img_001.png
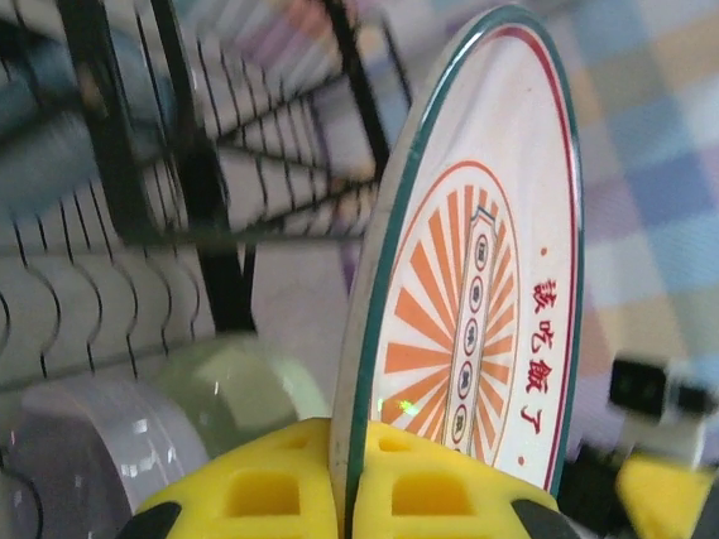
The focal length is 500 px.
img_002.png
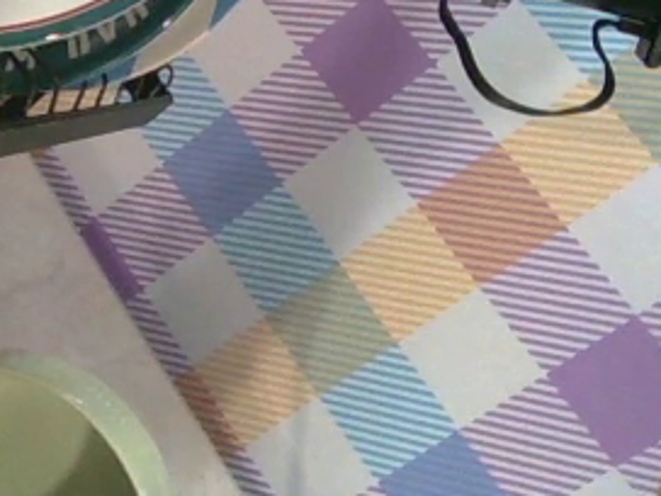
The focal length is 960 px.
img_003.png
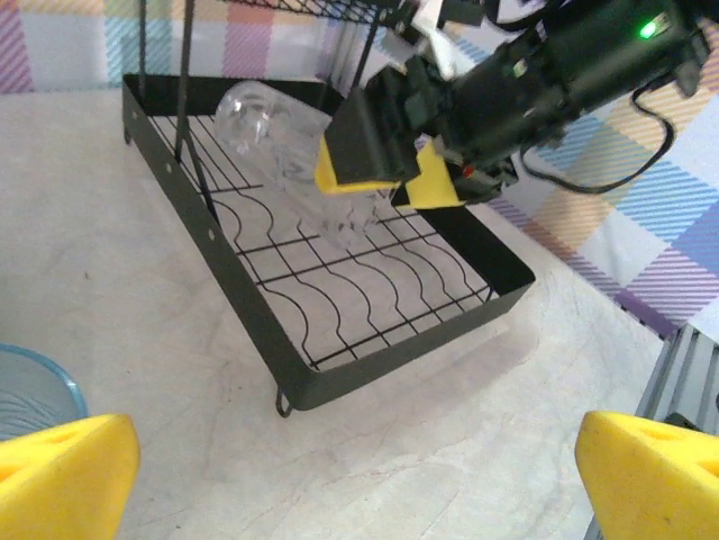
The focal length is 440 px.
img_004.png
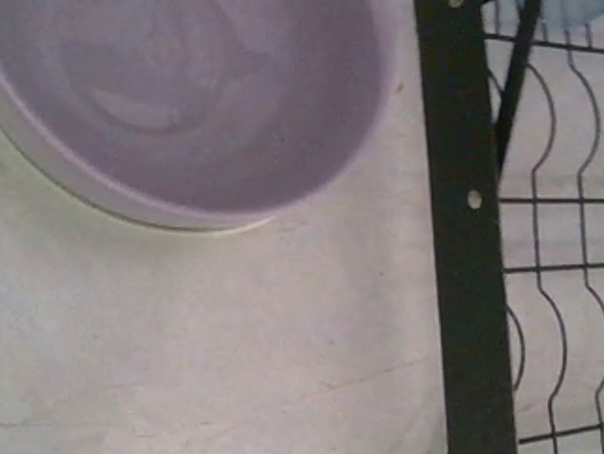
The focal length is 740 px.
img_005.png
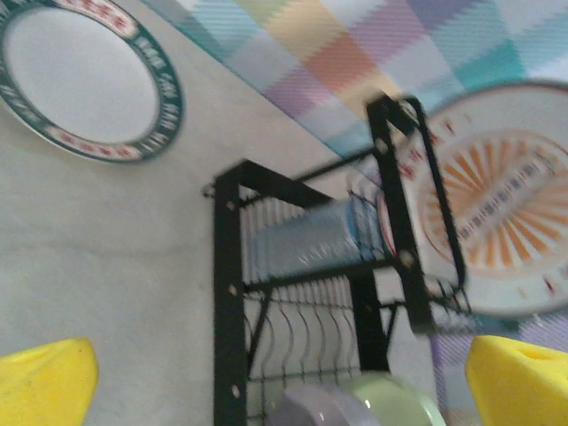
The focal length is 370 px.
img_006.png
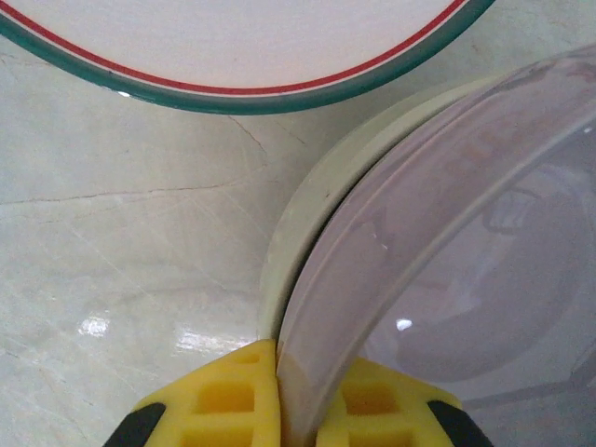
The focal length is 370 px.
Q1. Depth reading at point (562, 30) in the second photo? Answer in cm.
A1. Estimated at 82.3cm.

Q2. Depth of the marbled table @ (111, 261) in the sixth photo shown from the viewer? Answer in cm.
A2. Depth: 15.0cm.

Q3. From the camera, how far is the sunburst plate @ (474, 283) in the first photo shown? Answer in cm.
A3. About 16.4cm from the camera.

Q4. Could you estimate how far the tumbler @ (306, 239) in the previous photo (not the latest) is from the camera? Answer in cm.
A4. 41.8cm, roughly.

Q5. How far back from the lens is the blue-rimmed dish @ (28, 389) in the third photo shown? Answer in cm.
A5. Around 17.5cm.

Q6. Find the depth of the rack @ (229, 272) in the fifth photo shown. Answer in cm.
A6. About 38.6cm.

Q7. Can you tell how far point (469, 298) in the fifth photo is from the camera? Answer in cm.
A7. I'd say 29.4cm.

